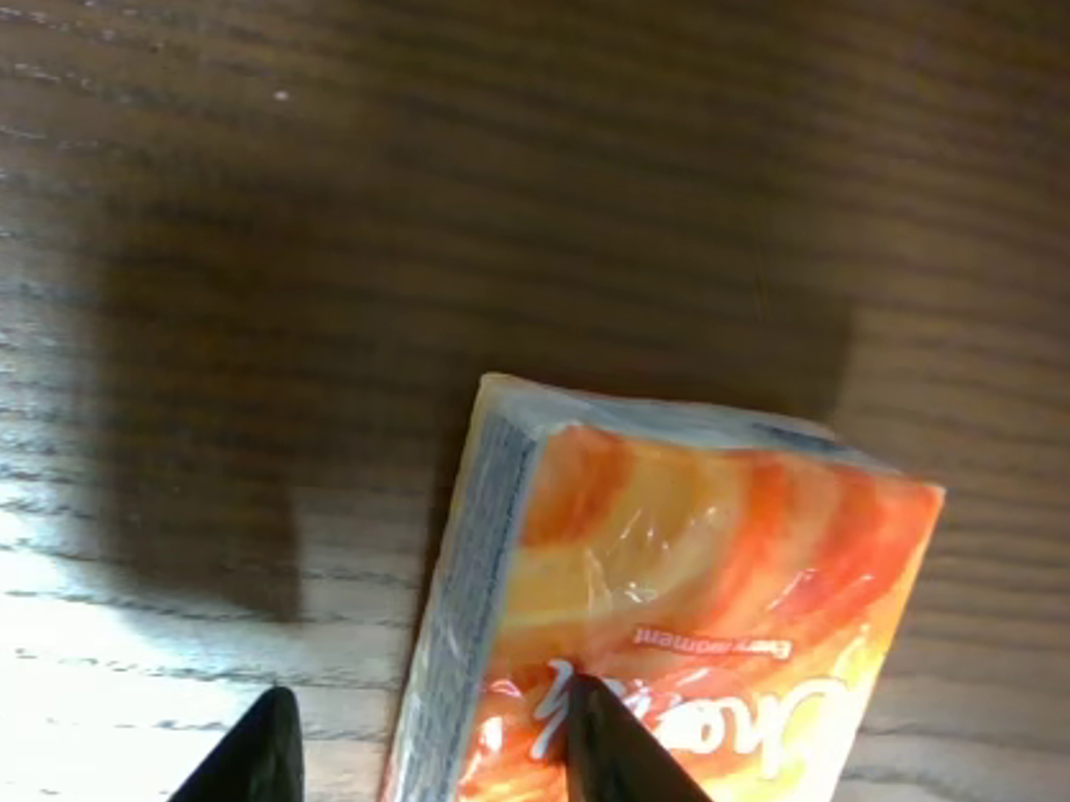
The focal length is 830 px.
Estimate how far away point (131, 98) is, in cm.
8.8
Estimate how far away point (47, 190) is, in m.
0.088
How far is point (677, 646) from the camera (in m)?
0.099
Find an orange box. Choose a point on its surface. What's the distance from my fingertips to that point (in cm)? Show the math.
Where the fingertips would meet: pixel (415, 758), depth: about 9.5 cm
Orange box: pixel (684, 544), depth: about 9.5 cm
Forward = object depth - fingertip depth = 9.5 - 9.5 = 0.0 cm
Right of the fingertips: about 3.1 cm
Down from the fingertips: about -2.4 cm
Total distance = sqrt(forward^2 + right^2 + down^2) = sqrt(0.0^2 + 3.1^2 + (-2.4)^2) = 3.9 cm
